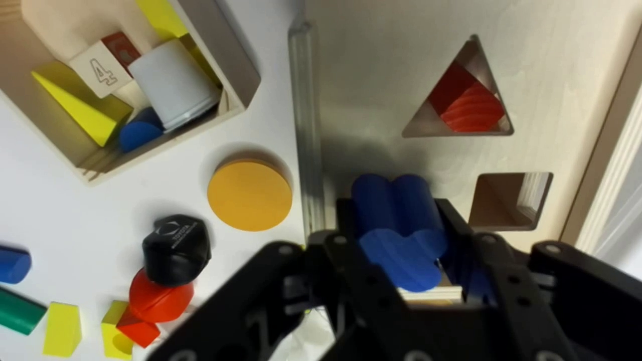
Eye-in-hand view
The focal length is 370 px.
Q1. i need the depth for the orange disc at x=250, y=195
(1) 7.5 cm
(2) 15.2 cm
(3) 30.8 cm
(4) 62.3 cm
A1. 3

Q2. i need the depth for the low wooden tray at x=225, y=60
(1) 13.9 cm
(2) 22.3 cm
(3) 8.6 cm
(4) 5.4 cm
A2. 2

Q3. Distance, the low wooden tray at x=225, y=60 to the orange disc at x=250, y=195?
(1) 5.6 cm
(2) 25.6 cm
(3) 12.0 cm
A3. 3

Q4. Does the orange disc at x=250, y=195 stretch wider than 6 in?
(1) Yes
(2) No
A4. 2

